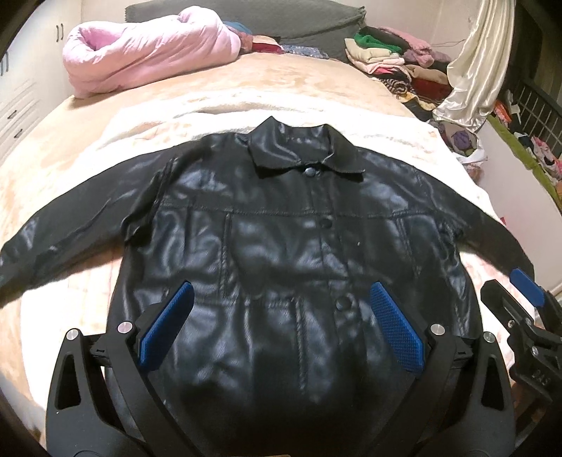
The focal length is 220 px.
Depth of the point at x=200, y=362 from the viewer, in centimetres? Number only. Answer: 14.7
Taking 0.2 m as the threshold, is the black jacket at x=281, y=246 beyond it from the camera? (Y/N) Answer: Y.
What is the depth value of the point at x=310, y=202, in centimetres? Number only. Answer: 29.3
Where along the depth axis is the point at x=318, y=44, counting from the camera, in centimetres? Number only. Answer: 138.1
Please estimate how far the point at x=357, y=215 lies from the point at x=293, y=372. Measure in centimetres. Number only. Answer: 22.0
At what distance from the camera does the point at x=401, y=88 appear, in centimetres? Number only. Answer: 120.1
